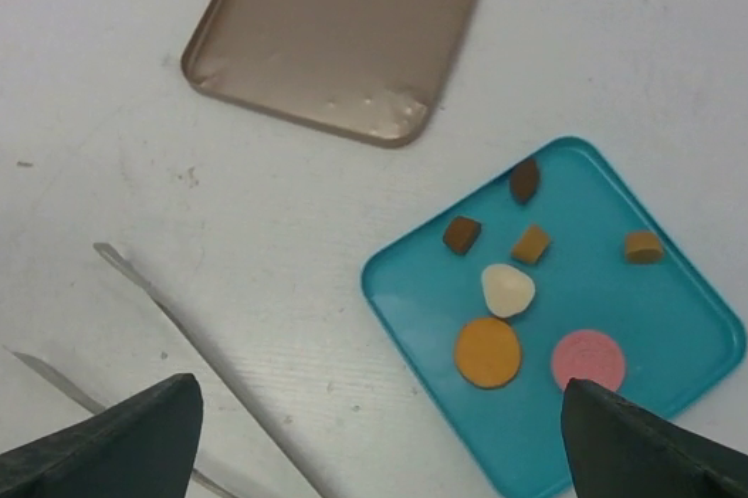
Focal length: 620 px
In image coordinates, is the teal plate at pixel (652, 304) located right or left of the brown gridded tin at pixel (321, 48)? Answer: Right.
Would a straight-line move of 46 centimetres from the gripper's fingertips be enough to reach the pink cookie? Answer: Yes.
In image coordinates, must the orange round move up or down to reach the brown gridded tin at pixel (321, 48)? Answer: Up.
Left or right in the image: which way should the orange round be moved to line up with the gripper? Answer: Left.
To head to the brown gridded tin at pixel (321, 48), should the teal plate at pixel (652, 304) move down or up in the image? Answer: Up.
